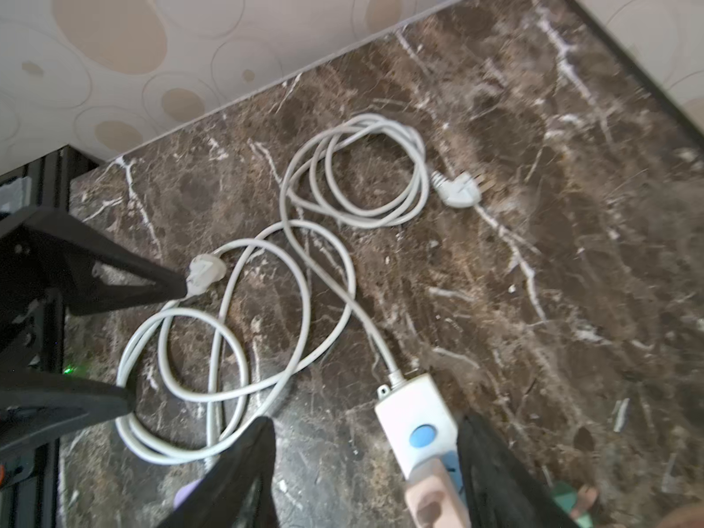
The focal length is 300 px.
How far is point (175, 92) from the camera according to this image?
45.0 cm

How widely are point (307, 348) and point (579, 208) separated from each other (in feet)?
0.971

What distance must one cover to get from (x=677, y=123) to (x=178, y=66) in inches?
23.69

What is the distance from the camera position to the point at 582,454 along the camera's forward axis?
0.223 m

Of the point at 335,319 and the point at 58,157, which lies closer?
the point at 335,319

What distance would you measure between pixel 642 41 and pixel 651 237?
0.233 metres

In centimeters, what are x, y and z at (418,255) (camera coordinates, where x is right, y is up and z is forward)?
(6.9, 0.8, 30.0)

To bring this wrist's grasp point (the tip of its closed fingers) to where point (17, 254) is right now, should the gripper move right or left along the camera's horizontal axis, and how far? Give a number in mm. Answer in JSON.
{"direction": "left", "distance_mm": 182}

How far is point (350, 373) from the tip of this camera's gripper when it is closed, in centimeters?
19.1

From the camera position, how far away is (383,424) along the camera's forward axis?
23.7 centimetres

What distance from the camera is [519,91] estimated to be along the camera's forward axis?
0.331 meters

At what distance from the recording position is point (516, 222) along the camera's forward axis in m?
0.287

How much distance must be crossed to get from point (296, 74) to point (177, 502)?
0.467 meters

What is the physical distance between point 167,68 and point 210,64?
5.5cm

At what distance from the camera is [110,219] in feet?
1.338

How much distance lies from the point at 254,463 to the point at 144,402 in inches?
12.35

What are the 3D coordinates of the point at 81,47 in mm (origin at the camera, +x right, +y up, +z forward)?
(-327, 247, 375)

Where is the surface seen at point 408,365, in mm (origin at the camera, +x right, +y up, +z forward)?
(52, -87, 271)

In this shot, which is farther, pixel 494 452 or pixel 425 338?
pixel 425 338

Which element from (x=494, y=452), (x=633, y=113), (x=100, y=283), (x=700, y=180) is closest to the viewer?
(x=494, y=452)

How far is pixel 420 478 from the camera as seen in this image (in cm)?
19.3

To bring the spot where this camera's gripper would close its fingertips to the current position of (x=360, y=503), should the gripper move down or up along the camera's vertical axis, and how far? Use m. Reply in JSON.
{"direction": "down", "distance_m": 0.137}

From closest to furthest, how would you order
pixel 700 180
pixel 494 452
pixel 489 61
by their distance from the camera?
pixel 494 452 → pixel 700 180 → pixel 489 61

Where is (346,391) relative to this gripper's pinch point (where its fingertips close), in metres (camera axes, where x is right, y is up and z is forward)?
(-0.008, -0.061, 0.182)

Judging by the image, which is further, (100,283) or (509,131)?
(509,131)

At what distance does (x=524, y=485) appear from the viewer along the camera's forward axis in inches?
2.49

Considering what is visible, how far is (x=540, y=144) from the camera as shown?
306mm
